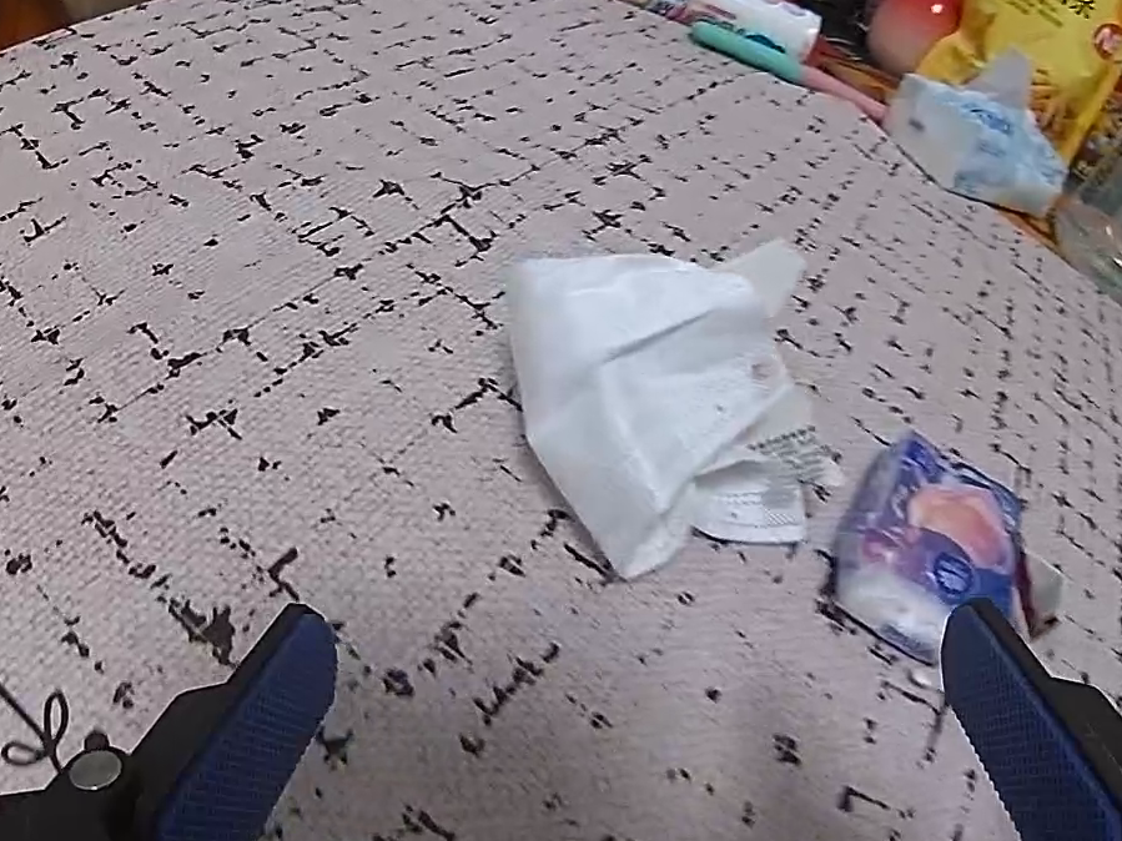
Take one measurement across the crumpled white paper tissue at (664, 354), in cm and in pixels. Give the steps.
Physical size: about 7.5 cm
Edge pixels: (649, 255), (692, 528)
Size in pixels = sqrt((692 - 649)^2 + (528 - 255)^2) = 276 px
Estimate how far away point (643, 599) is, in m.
0.189
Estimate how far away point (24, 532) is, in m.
0.133
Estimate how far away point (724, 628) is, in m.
0.192
